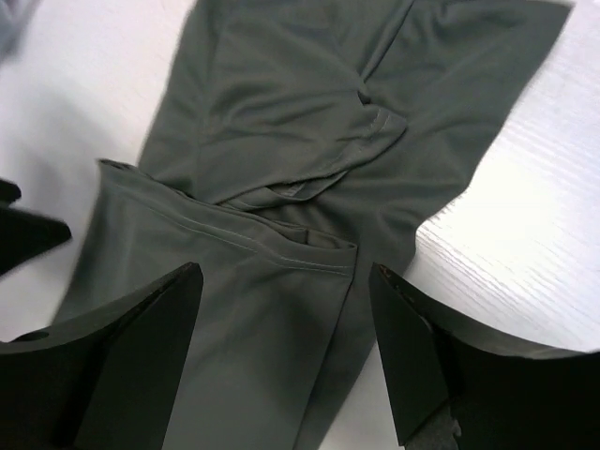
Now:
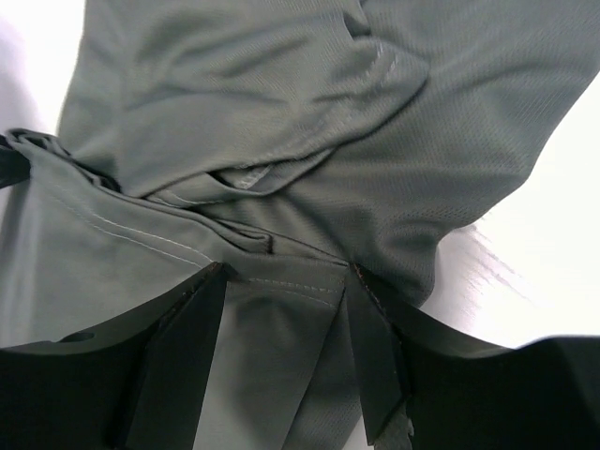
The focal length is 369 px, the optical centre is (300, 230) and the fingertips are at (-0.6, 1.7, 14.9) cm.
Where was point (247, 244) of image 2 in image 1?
[290, 234]
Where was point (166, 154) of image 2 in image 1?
[234, 176]
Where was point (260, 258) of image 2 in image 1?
[300, 246]
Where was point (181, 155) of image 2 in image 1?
[245, 175]
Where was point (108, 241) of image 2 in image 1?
[190, 235]
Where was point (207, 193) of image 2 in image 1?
[265, 200]
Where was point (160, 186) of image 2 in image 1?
[231, 196]
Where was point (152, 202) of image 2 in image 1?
[224, 207]
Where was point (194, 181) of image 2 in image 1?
[256, 192]
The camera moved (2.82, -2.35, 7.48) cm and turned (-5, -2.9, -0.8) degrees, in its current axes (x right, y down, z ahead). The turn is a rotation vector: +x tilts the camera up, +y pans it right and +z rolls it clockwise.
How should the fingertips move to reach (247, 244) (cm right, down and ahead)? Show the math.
Match in image 1: (290, 234)
Lens distortion: small
With the camera's turn undone = (290, 234) rotated by (5, 2.9, 0.8) degrees = (309, 202)
Shift in x = 309 - 247 = 62 px
Pixels from centre = 309 - 300 = 9 px
Depth = (focal length × move right - pixels from centre × move ahead) / shift = (369 × 2.82 - 9 × 7.48) / 62 = (1040.58 - 67.32) / 62 = 973.26 / 62 = 15.7 cm
Right of the camera = (x - centre x) × depth / focal length = (247 - 300) × 15.7 / 369 = -2.3 cm
Down from the camera = (y - centre y) × depth / focal length = (244 - 230) × 15.7 / 369 = 0.6 cm
From the fingertips = (right, down, depth) - fingertips = (-2.3, 0.6, 15.7) - (-0.6, 1.7, 14.9) = (-1.7, -1.1, 0.8) cm
Between the fingers? maybe
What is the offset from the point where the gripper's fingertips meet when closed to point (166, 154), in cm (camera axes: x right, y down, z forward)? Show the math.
Match in image 1: (234, 176)
Lens distortion: small
With the camera's turn undone = (234, 176) rotated by (5, 2.9, 0.8) degrees = (253, 142)
Shift in x = 253 - 166 = 87 px
Pixels from centre = 253 - 300 = -47 px
Depth = (focal length × move right - pixels from centre × move ahead) / shift = (369 × 2.82 - (-47) × 7.48) / 87 = (1040.58 - (-351.56)) / 87 = 1392.14 / 87 = 16.0 cm
Right of the camera = (x - centre x) × depth / focal length = (166 - 300) × 16.0 / 369 = -5.8 cm
Down from the camera = (y - centre y) × depth / focal length = (154 - 230) × 16.0 / 369 = -3.3 cm
From the fingertips = (right, down, depth) - fingertips = (-5.8, -3.3, 16.0) - (-0.6, 1.7, 14.9) = (-5.2, -5.0, 1.1) cm
Between the fingers? no
